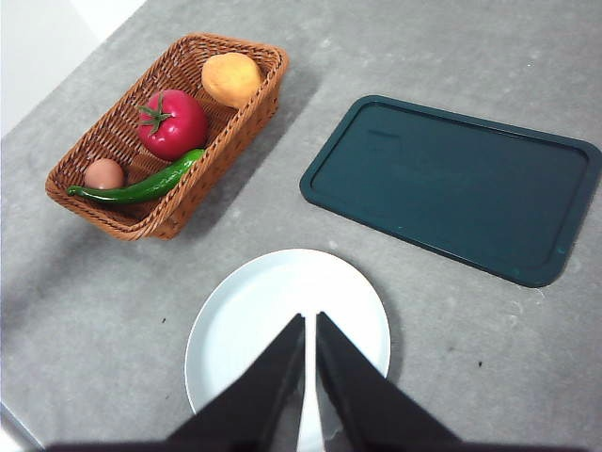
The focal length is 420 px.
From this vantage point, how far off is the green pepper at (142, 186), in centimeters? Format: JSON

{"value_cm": 49.0}

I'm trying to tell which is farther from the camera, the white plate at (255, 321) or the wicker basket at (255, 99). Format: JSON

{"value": "wicker basket"}

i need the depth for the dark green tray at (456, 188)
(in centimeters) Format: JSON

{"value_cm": 42.3}

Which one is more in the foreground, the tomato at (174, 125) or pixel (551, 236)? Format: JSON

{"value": "pixel (551, 236)"}

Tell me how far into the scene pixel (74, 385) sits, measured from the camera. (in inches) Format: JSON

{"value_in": 16.5}

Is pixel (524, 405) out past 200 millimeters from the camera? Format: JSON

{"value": true}

